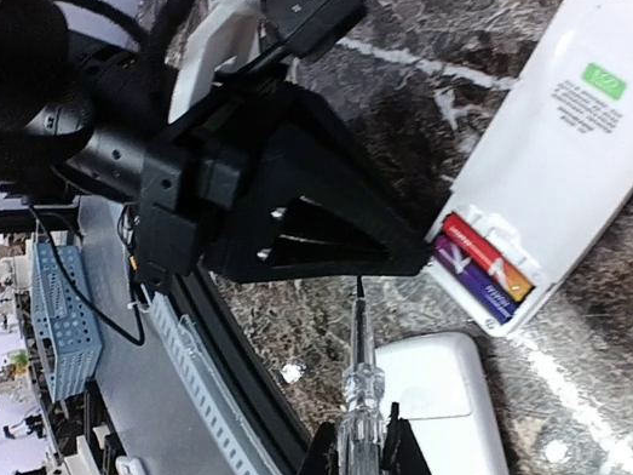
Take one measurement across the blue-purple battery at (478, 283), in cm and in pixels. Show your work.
Actual span ~ 4.1 cm
Edges: (436, 241), (511, 316)
Span in the image = sqrt((511 - 436)**2 + (316 - 241)**2) = 106 px
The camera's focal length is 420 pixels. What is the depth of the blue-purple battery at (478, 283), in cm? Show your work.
Depth = focal length * actual span / span in the image = 420 * 4.1 / 106 = 16.2 cm
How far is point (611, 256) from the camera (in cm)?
13.1
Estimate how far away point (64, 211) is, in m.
0.587
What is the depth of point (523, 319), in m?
0.141
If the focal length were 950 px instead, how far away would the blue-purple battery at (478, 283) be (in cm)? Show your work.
Depth = focal length * actual span / span in the image = 950 * 4.1 / 106 = 36.7 cm
